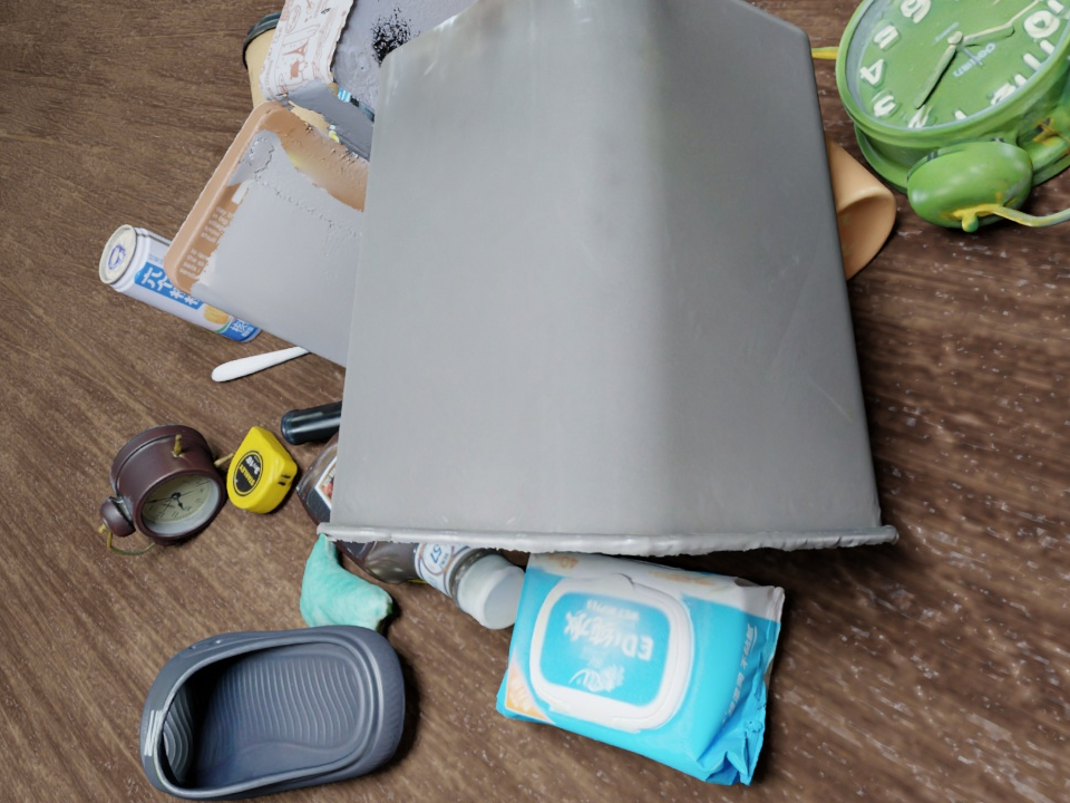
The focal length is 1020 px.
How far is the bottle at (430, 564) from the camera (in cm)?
61.7
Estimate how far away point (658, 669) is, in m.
0.454
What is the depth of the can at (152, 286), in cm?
83.2
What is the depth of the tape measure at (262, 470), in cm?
76.9
